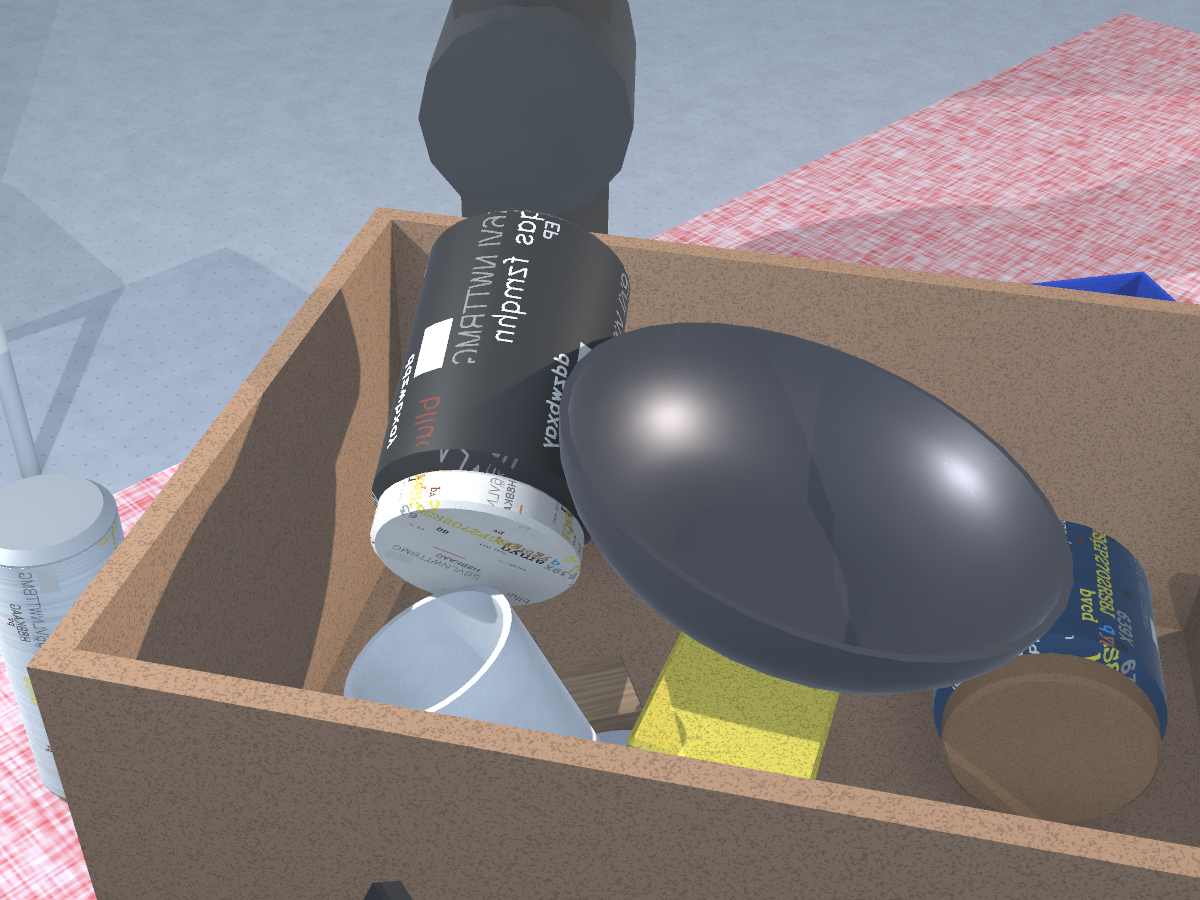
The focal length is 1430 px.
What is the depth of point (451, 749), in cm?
38.9
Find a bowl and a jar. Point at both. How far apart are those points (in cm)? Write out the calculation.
Bowl: pixel (808, 509), depth ≈ 54.3 cm
Jar: pixel (493, 407), depth ≈ 48.8 cm
Difference in the image plane ≈ 12.1 cm
Depth difference = 54.3 - 48.8 = 5.5 cm
Distance = √(difference in the image plane² + depth difference²) = √(12.1² + 5.5²) = 13.3 cm
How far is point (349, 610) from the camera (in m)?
0.656
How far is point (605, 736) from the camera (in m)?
0.581
